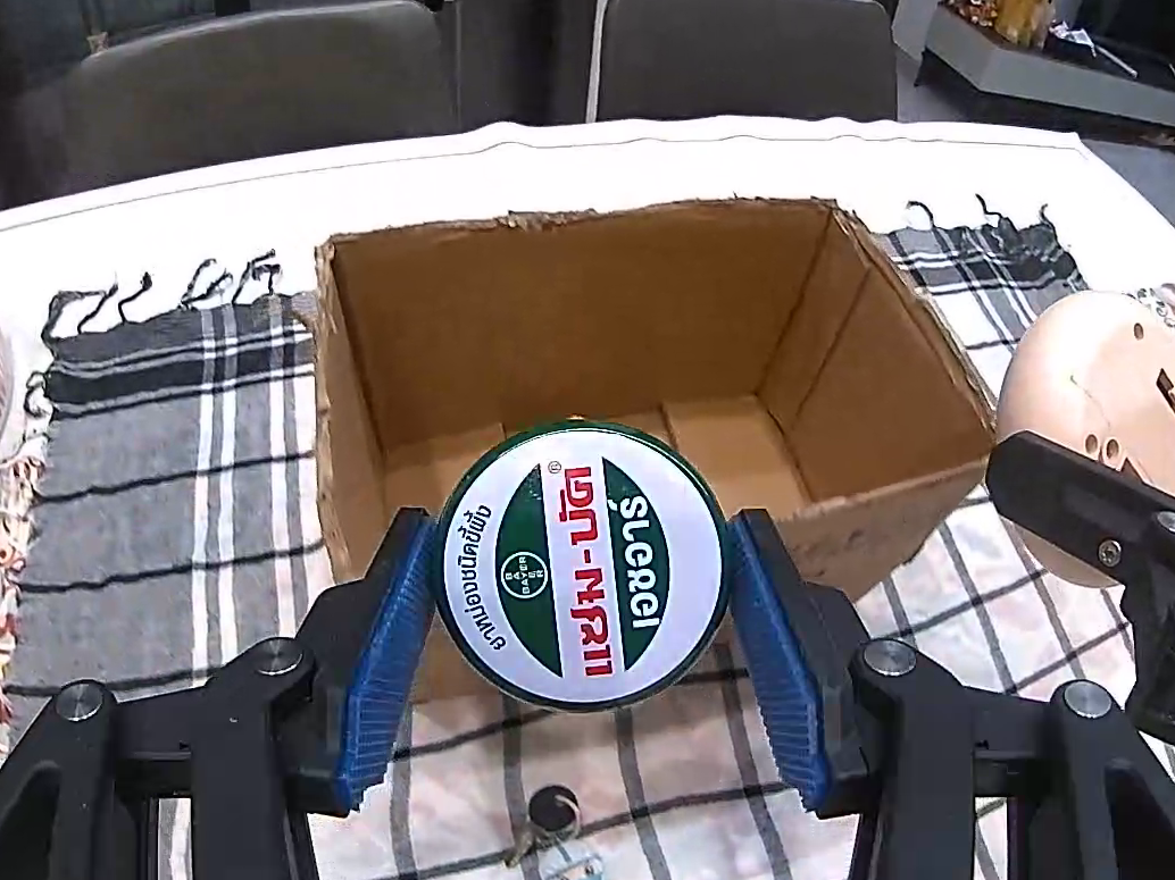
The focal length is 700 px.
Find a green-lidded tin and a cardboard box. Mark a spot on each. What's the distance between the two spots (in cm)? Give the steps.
Green-lidded tin: pixel (578, 579), depth ≈ 10.3 cm
Cardboard box: pixel (761, 338), depth ≈ 36.7 cm
Difference across the image ≈ 10.6 cm
Depth difference = 36.7 - 10.3 = 26.4 cm
Straight-line distance = √(difference across the image² + depth difference²) = √(10.6² + 26.4²) = 28.4 cm
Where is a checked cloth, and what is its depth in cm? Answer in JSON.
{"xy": [175, 518], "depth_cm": 32.6}
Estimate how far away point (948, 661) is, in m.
0.305
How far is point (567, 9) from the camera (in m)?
1.329
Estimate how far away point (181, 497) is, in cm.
33.4
